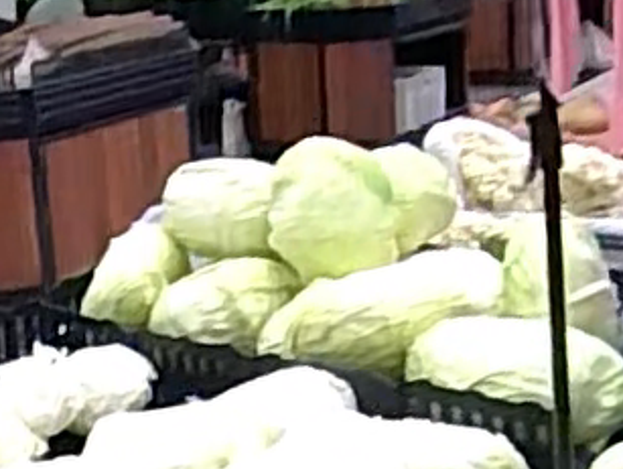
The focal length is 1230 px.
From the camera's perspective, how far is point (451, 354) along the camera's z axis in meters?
1.381

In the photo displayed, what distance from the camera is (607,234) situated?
2.094 metres

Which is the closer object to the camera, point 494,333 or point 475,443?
point 475,443

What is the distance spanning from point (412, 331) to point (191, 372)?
27.3 centimetres

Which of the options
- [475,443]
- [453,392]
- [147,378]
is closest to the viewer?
[475,443]

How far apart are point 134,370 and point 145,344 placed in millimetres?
74

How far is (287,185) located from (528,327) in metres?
0.338

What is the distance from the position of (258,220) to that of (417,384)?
35.6 cm

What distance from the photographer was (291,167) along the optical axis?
4.980ft

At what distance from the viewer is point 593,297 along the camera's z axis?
153.5 centimetres

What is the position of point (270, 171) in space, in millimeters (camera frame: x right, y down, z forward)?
(-51, -80, 1555)

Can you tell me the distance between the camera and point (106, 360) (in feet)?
4.699

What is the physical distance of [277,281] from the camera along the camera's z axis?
1.513 metres

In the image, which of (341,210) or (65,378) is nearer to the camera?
(65,378)

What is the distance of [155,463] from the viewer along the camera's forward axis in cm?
123.3

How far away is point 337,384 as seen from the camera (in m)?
1.314

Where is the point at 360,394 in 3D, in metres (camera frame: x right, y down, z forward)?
(0.051, 0.170, 1.328)

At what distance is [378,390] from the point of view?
1.328 meters

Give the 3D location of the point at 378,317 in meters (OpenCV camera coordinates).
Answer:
(0.074, 0.092, 1.391)

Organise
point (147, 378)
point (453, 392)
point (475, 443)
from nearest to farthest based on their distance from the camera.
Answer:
point (475, 443) → point (453, 392) → point (147, 378)

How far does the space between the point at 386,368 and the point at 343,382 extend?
7.5 centimetres

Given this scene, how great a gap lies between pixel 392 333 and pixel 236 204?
311 millimetres

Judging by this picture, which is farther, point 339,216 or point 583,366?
point 339,216
